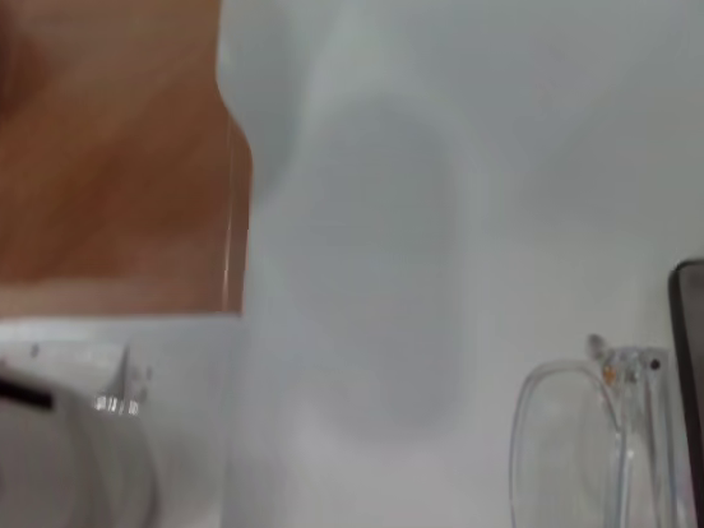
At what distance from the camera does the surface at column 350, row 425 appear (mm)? 362 millimetres
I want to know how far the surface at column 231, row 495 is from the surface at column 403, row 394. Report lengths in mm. 91 millimetres
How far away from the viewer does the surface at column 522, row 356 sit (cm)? 36.6 centimetres
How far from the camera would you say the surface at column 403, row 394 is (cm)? 36.5 centimetres
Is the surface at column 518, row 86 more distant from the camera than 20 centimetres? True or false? true
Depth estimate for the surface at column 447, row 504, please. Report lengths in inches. 13.7 inches
